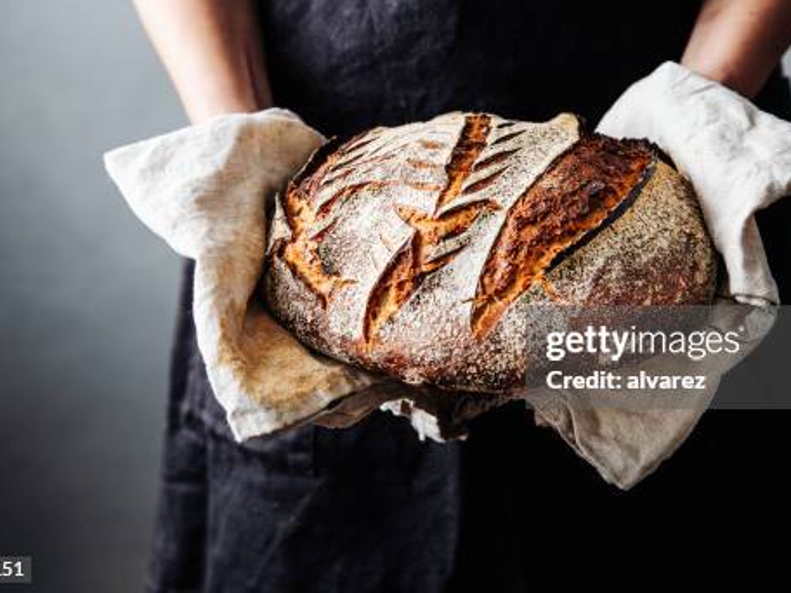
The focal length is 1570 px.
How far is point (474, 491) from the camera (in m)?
1.245
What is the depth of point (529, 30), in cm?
122.7
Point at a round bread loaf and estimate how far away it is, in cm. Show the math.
Position in the image: (474, 241)
Edges: (266, 273), (699, 214)
Size in the image = sqrt((699 - 266)**2 + (273 - 214)**2) = 437 px
True size ~ 27.0 cm
Depth = focal length * true size / size in the image = 1570 * 27.0 / 437 = 97.0 cm
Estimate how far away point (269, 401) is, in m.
0.963
